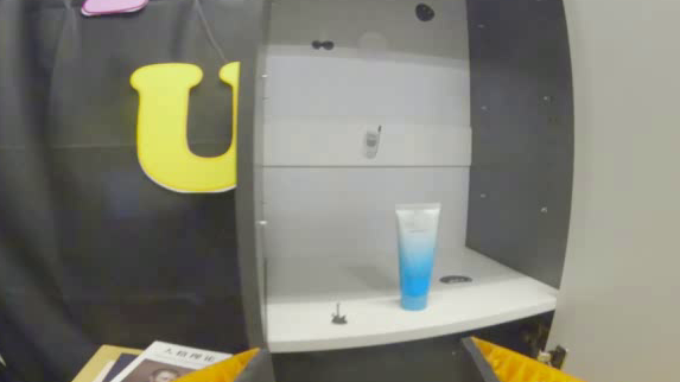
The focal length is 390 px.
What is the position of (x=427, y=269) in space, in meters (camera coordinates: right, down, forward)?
(0.101, 0.105, 0.423)

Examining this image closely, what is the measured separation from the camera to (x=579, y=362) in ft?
1.148

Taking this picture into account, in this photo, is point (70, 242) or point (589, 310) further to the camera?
point (70, 242)

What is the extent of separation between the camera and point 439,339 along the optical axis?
683 millimetres

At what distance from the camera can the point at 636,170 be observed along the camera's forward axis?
296mm

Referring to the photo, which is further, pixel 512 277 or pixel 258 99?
pixel 512 277

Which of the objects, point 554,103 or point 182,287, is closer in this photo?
point 554,103

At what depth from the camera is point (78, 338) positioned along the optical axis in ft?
2.371

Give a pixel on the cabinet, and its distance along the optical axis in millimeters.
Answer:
(254, 127), 302 millimeters

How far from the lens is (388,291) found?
0.494m

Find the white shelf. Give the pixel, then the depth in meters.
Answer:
(379,317), 0.413 meters

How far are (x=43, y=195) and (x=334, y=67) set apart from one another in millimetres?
740

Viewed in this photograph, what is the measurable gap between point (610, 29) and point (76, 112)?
1.008m

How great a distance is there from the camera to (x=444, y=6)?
2.180ft

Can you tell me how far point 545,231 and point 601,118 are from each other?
0.206 meters

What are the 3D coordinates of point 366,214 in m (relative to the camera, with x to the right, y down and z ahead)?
(0.046, 0.047, 0.675)

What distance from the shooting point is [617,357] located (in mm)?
293

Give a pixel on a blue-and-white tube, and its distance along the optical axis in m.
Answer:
(417,255), 0.418 m

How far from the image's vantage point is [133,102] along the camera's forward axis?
754 millimetres

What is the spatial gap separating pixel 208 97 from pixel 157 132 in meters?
0.144
